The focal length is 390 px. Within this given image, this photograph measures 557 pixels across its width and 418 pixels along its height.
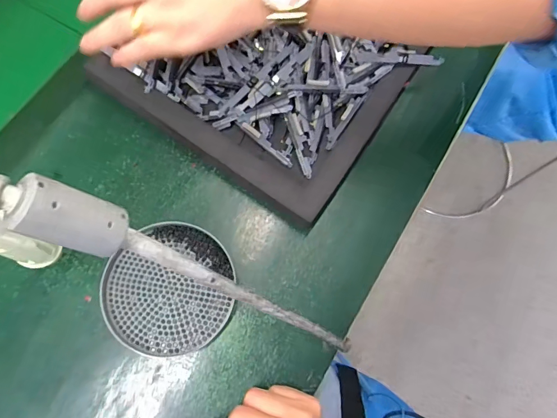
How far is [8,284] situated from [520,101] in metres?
0.719

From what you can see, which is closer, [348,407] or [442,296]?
[348,407]

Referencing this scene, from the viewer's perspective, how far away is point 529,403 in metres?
0.974

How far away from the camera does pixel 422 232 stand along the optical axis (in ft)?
3.680

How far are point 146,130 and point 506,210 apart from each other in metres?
1.021

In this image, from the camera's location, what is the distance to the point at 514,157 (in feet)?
3.780

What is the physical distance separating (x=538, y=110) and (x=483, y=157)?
0.566 meters

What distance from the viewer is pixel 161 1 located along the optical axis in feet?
0.967

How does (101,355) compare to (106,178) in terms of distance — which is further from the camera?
(106,178)

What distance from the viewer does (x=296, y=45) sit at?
0.378 m

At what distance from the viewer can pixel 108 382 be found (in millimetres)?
314

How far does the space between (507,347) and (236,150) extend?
0.946 metres

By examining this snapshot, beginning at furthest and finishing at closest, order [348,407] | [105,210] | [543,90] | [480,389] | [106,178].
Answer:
[480,389] → [543,90] → [348,407] → [106,178] → [105,210]

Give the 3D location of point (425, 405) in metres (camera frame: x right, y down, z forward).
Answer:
(0.406, 0.544, 1.108)

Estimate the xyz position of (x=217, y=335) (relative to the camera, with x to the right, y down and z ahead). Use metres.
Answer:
(-0.053, 0.108, 0.332)

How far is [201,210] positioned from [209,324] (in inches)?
4.18

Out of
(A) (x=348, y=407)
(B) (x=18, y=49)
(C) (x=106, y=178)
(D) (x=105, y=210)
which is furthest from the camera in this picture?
(A) (x=348, y=407)

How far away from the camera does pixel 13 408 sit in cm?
30.6

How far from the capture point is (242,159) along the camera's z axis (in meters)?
0.373

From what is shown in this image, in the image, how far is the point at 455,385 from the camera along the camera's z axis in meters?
1.041

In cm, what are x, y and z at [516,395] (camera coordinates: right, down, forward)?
(57.0, 44.8, 97.5)

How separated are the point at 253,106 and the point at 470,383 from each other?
3.193ft

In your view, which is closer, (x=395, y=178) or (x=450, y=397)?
(x=395, y=178)
